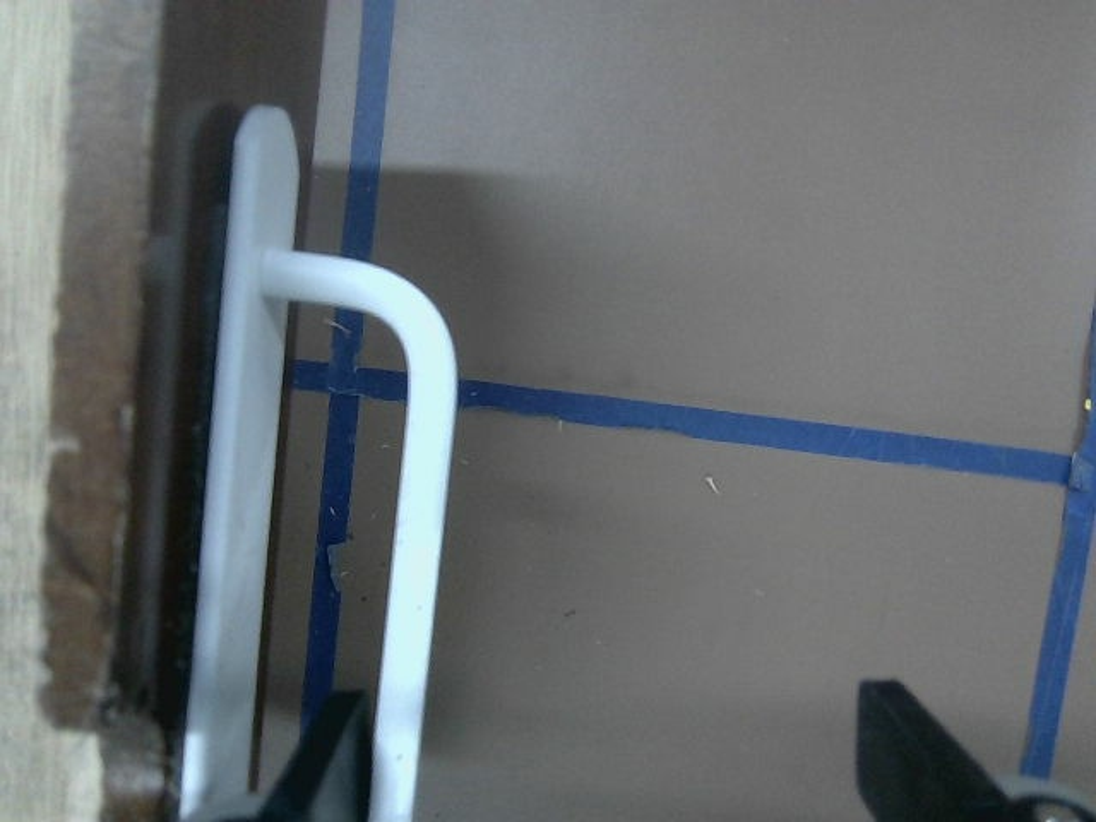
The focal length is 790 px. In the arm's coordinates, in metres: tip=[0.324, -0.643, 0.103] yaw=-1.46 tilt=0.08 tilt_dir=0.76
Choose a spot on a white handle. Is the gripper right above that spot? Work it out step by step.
White handle: pixel (268, 274)
Going straight down, the gripper lands at: (604, 578)
Error right in the image ≈ -0.051 m
Error up in the image ≈ 0.082 m
Image right, in the arm's axes = (cos(yaw), sin(yaw)) = (cos(-1.46), sin(-1.46)) = (0.111, -0.994)
Image up, in the arm's axes = (-sin(yaw), cos(yaw)) = (0.994, 0.111)
Move = error right × image right + error up × image up = -0.051 × (0.111, -0.994) + 0.082 × (0.994, 0.111) = (0.076, 0.060) m
New position = tip + move = (0.324, -0.643) + (0.076, 0.060) = (0.400, -0.583) m
Distance to move = √(0.076² + 0.060²) = 0.097 m
Lined up (within 0.02 m)? 0.097 ≥ 0.02, so no
